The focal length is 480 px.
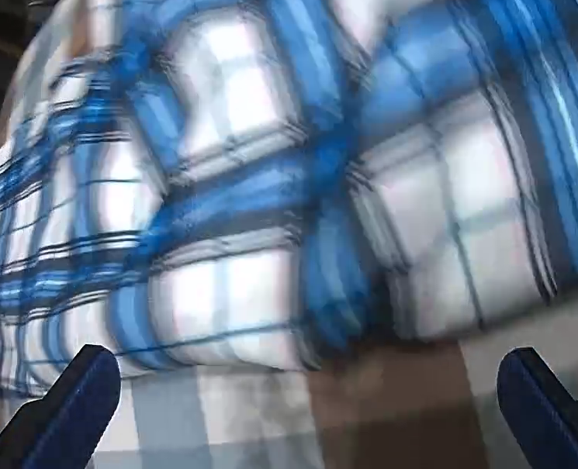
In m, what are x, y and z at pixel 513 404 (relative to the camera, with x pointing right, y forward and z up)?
(0.048, 0.092, -0.037)

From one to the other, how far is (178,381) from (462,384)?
14.2 cm

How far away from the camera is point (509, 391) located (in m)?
0.094

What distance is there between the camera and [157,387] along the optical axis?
0.238 meters

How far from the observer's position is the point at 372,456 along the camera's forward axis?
0.154 meters

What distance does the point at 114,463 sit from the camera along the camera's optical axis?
0.845ft

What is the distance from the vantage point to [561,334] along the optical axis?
122mm

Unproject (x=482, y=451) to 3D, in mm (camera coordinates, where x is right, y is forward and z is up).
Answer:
(59, 130, -68)

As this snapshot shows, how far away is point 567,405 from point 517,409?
0.016m

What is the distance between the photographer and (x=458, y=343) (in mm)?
143

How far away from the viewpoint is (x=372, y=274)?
13.7 cm

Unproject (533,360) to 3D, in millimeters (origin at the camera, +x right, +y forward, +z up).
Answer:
(51, 90, -27)

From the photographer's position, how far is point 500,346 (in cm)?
13.3

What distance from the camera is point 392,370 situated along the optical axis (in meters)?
0.156
